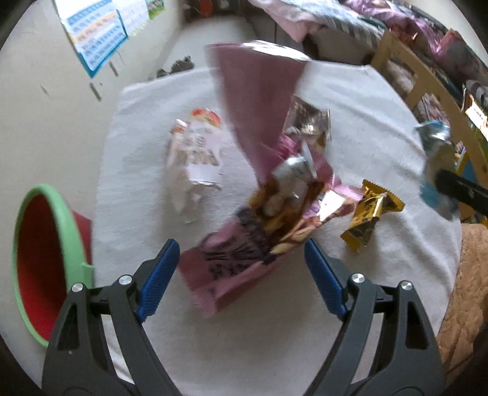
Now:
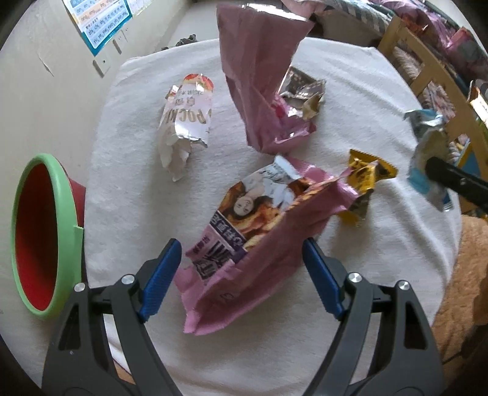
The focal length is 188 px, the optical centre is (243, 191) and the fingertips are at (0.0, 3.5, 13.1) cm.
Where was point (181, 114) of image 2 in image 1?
[193, 157]
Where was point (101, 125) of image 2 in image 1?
[105, 159]
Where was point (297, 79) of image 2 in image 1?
[302, 111]
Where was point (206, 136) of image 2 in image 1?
[219, 179]
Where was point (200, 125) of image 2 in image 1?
[213, 168]
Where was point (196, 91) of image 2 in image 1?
[205, 129]
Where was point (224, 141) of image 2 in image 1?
[235, 180]
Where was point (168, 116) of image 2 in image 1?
[178, 157]
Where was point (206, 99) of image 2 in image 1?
[216, 138]
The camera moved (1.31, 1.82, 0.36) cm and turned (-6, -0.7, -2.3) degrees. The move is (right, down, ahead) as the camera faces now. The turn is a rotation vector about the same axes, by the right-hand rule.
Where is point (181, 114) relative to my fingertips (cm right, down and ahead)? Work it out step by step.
In image 1: (193, 157)
Lens distortion: too large to triangulate
Depth by eye: about 13.6 cm
Right of the camera: about -4.9 cm
Down from the camera: about -6.2 cm
Offset = (right, down, depth) - fingertips = (-4.9, -6.2, 13.6) - (0.0, 3.5, 13.1) = (-4.9, -9.7, 0.5) cm
Between the fingers? no
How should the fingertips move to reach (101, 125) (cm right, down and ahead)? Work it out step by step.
In image 1: (105, 159)
Lens distortion: too large to triangulate
Depth by eye: about 18.7 cm
Right of the camera: about -19.0 cm
Down from the camera: about -8.9 cm
Offset = (right, down, depth) - fingertips = (-19.0, -8.9, 18.7) - (0.0, 3.5, 13.1) = (-19.0, -12.4, 5.6) cm
Between the fingers? no
